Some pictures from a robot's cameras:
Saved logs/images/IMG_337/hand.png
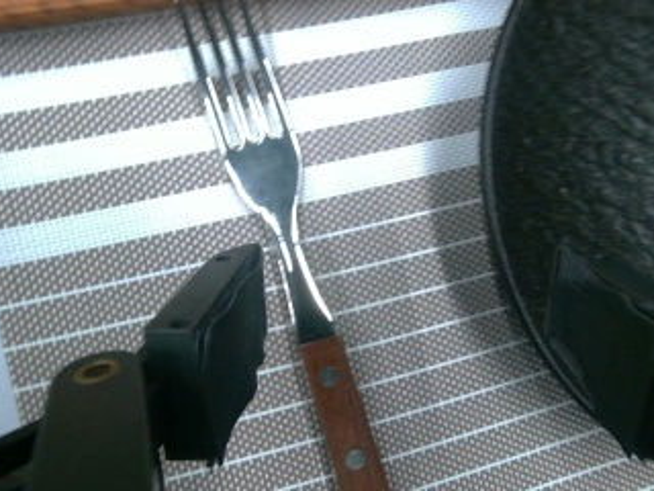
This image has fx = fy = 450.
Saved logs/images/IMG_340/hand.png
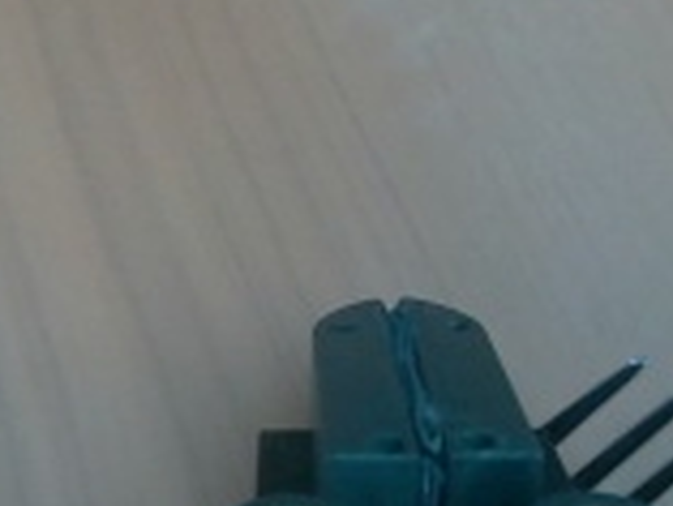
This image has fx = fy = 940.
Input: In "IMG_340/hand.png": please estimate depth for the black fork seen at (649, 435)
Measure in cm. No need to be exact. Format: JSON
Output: {"value_cm": 12}
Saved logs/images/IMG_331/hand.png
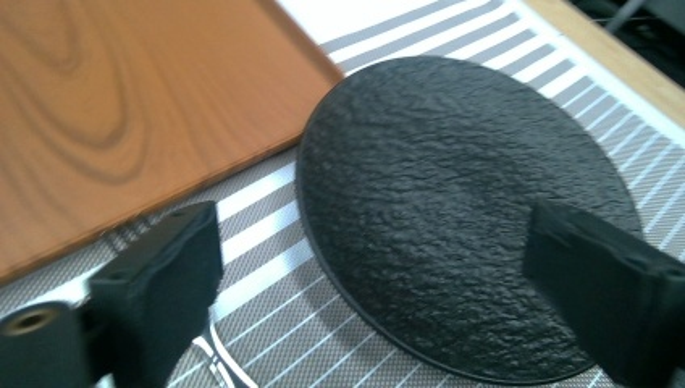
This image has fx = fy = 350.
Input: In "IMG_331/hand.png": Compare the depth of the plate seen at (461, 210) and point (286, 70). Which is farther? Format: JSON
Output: {"value": "point (286, 70)"}
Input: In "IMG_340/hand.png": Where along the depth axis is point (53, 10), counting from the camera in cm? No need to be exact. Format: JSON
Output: {"value_cm": 13}
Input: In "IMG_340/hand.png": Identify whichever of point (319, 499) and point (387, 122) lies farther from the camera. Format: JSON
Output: {"value": "point (387, 122)"}
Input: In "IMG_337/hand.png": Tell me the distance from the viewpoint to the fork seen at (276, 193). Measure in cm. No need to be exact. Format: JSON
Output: {"value_cm": 15}
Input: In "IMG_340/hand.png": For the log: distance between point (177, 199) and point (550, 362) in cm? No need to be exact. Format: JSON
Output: {"value_cm": 5}
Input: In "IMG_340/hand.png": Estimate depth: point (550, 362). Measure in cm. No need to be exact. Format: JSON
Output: {"value_cm": 12}
